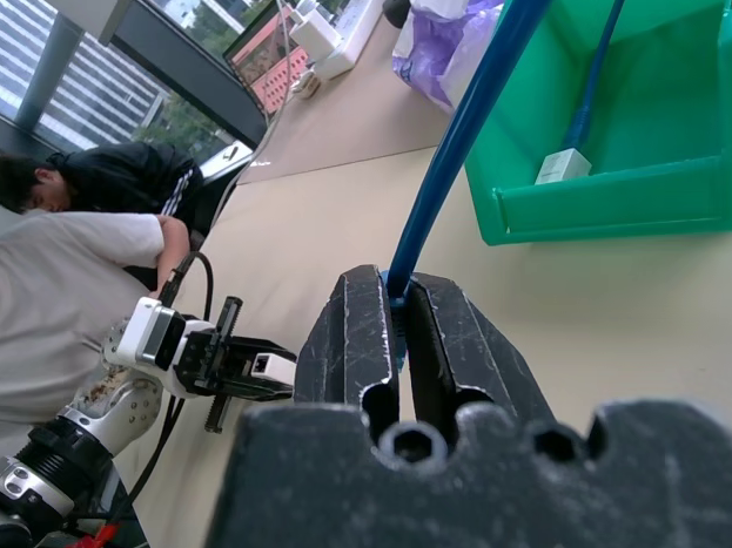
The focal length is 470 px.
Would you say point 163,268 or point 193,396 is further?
point 163,268

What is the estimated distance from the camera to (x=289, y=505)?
0.042m

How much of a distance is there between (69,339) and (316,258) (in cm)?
68.8

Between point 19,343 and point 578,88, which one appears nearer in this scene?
point 578,88

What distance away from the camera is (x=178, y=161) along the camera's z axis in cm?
168.1

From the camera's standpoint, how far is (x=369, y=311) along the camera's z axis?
0.077 m

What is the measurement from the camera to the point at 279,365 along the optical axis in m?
0.322

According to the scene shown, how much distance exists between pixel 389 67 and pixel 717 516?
52.0cm

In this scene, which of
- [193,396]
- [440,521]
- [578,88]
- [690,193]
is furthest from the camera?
[193,396]

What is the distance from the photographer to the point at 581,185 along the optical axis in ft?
0.664

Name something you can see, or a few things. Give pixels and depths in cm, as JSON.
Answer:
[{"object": "white block", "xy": [564, 167], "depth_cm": 23.9}]

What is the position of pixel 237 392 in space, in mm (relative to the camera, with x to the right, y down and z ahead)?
(-97, 89, 347)

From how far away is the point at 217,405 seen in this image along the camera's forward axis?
398mm

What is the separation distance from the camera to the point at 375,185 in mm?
410

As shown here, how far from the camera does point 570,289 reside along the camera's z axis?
0.230 m

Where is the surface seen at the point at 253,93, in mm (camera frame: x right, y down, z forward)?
(-243, -389, 986)

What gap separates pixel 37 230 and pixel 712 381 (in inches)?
40.46

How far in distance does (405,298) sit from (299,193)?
45.8 cm
